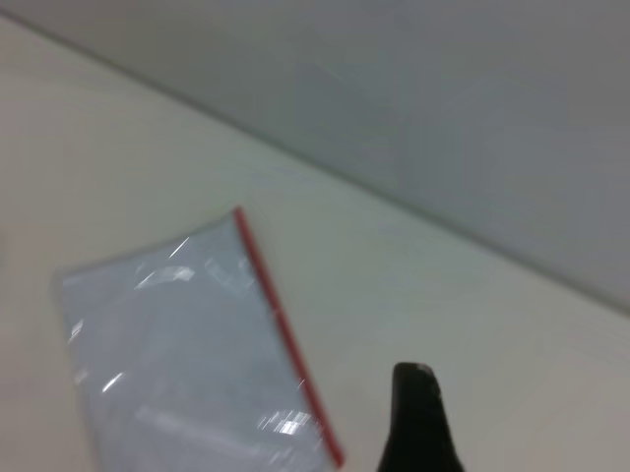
Question: Depth to the zipper at x=280, y=324, please. In centimetres, please.
Answer: About 69.1 cm.

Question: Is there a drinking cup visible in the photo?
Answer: No

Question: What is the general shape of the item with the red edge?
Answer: Rectangular

Question: What's the range from the camera to the spot at pixel x=436, y=354? In centimetres, please.
Answer: Maybe 68.6 cm.

Question: Can you tell how far the spot at pixel x=184, y=253 is from the camera? In centimetres, please.
Answer: The spot at pixel x=184, y=253 sits about 72.6 cm away.

Question: Estimate the distance from the camera to the spot at pixel x=103, y=406. In centimetres, please.
Answer: I'd estimate 63.5 cm.

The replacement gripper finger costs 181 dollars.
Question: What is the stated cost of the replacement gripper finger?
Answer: 181 dollars

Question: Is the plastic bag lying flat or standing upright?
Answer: Lying flat

